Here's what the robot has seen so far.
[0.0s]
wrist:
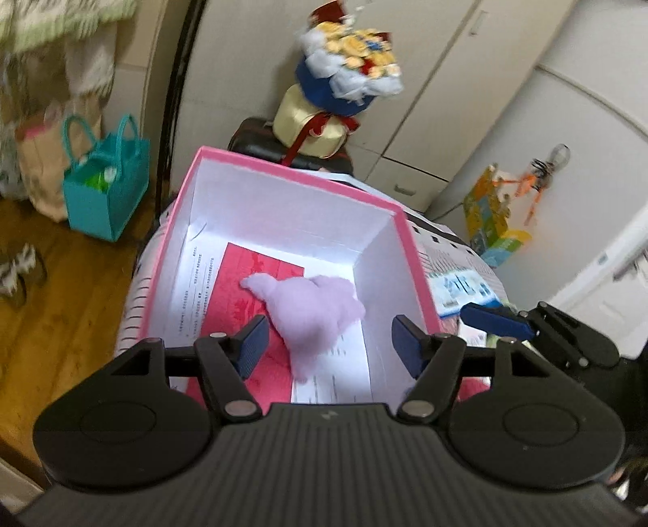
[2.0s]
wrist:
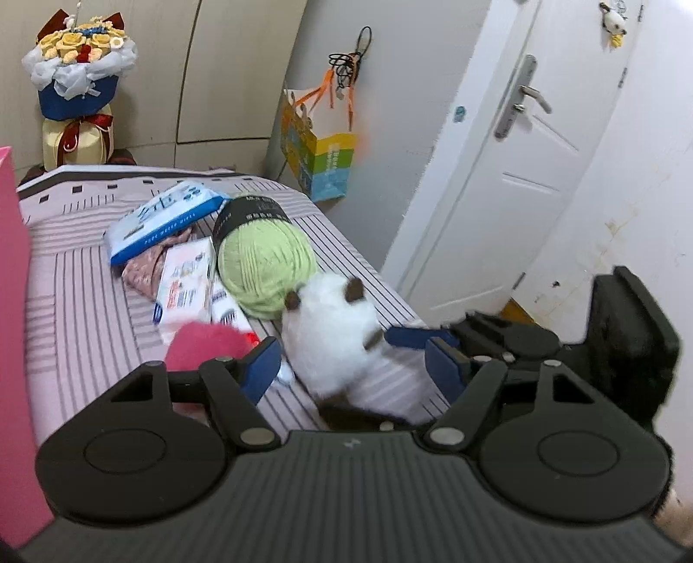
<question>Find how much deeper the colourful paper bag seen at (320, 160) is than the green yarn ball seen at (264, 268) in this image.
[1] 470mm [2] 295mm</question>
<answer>1</answer>
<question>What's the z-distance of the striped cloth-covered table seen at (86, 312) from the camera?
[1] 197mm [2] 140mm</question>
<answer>1</answer>
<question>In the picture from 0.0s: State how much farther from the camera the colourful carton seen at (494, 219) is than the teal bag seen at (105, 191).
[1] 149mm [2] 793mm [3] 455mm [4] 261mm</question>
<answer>1</answer>
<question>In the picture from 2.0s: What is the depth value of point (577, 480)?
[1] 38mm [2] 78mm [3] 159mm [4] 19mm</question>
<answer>1</answer>
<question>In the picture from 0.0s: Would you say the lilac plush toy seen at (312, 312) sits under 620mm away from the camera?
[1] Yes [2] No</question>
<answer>1</answer>
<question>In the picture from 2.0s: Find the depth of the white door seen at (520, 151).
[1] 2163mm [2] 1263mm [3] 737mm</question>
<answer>3</answer>
